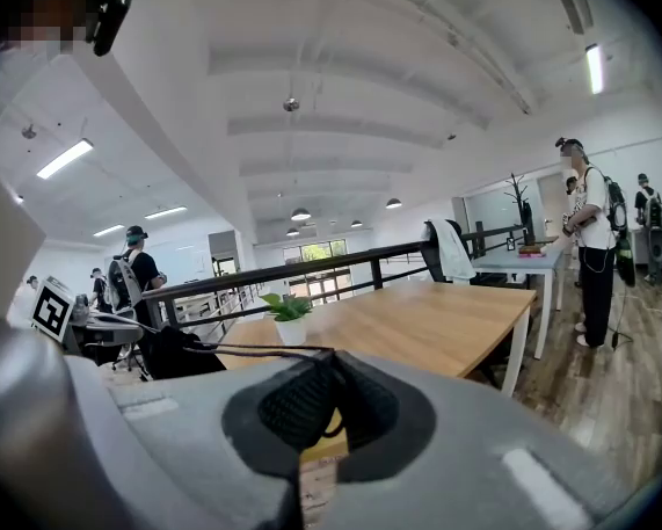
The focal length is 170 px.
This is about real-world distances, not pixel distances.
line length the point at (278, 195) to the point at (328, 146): 95 in
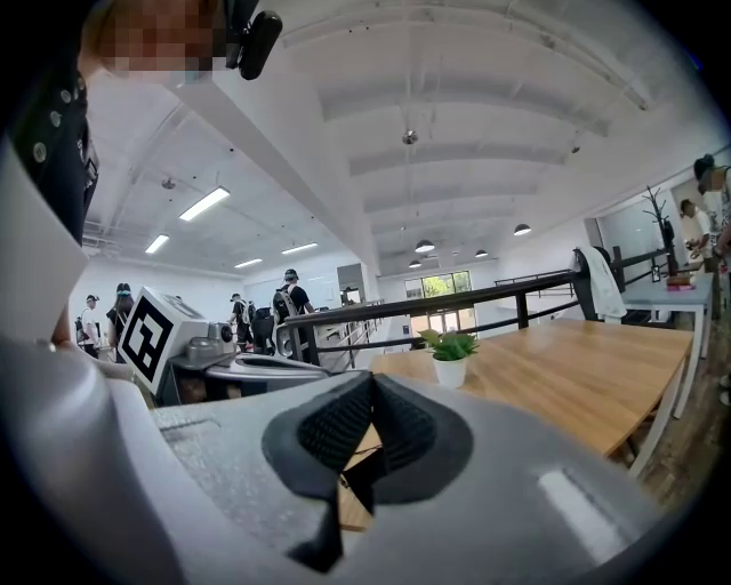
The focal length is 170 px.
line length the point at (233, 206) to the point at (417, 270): 249 in
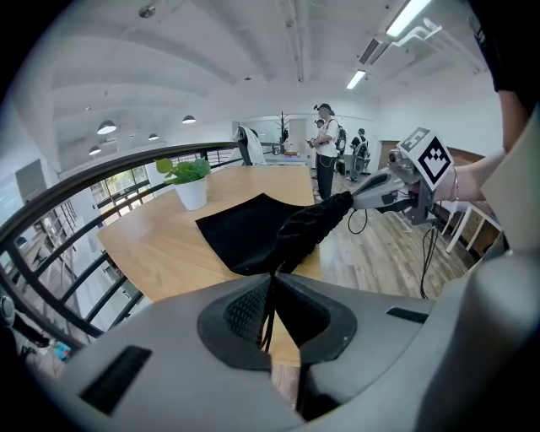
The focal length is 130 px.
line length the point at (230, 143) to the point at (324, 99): 183 in
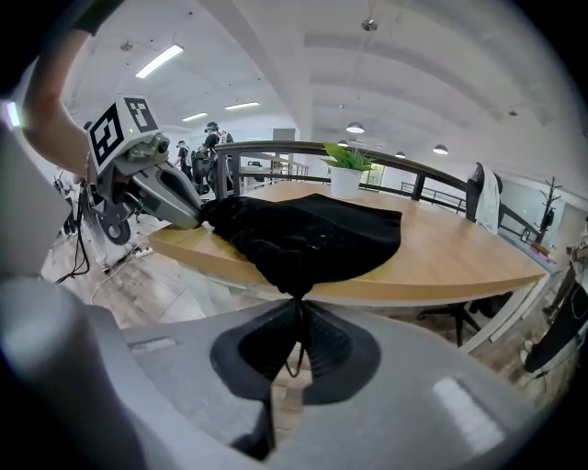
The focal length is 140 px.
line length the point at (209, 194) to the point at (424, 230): 142 in
